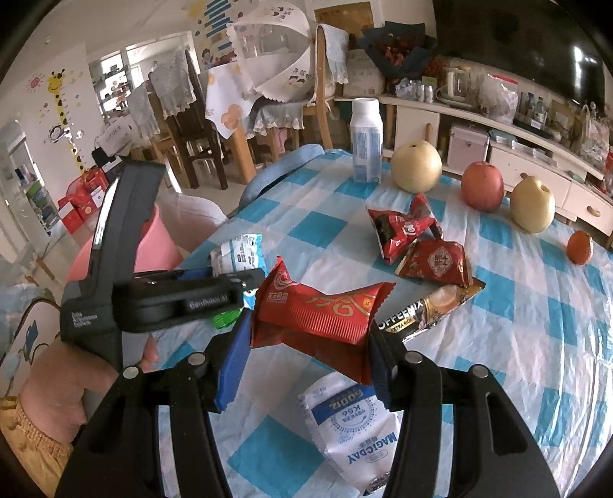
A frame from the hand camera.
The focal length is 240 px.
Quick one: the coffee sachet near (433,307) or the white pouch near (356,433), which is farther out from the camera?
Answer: The coffee sachet
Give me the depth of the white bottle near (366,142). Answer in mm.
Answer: ~309 millimetres
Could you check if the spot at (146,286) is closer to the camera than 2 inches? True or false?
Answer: False
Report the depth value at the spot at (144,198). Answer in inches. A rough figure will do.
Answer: ~4 inches
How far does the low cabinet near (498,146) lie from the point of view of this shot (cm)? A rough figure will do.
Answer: ~81 centimetres
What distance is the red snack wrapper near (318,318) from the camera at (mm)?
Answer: ~98 millimetres
